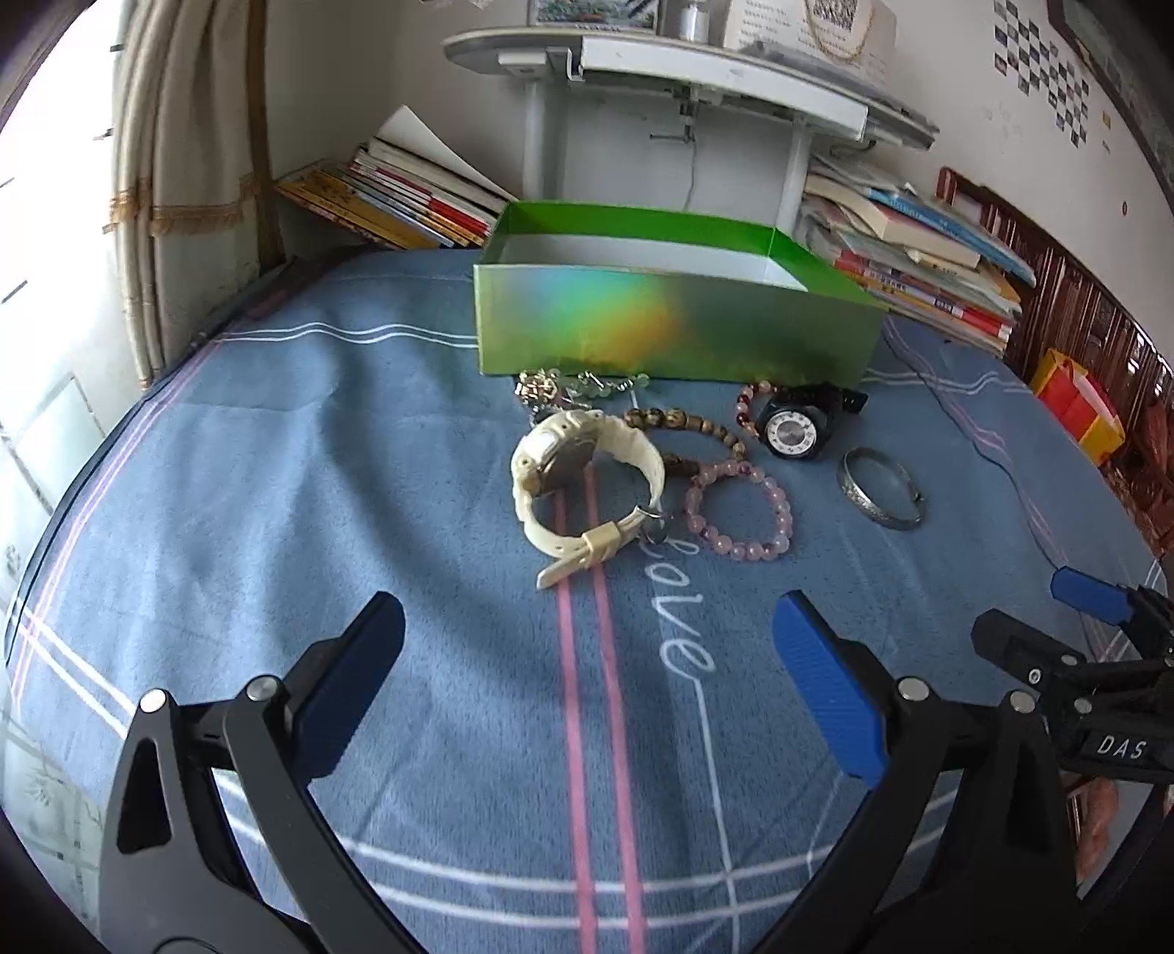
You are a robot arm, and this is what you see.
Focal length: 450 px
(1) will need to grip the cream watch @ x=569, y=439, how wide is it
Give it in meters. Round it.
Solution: 0.07
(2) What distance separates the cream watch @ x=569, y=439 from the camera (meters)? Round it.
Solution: 0.18
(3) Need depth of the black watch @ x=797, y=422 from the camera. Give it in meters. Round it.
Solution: 0.22
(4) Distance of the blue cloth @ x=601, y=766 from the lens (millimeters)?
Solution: 120
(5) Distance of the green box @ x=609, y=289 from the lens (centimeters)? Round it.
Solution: 24
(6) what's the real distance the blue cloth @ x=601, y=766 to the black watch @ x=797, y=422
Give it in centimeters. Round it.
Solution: 19
